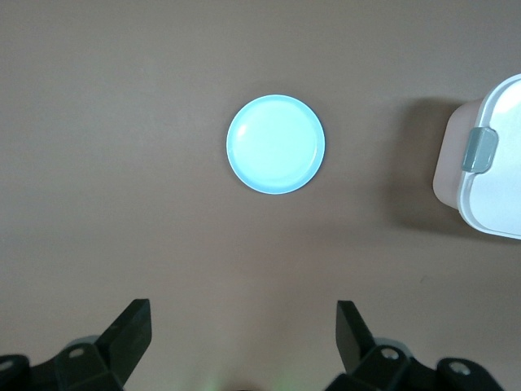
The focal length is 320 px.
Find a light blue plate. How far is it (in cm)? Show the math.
Pixel: (275, 144)
Edges: (240, 109), (310, 179)
Apparent span = √((310 - 240)² + (179 - 109)²) = 99 px
Physical span ≈ 18.5 cm
Distance from the camera = focal length · physical span / apparent span = 320 · 18.5 / 99 = 59.8 cm
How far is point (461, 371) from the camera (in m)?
0.094
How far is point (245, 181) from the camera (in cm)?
61.1
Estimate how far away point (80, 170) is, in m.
0.631
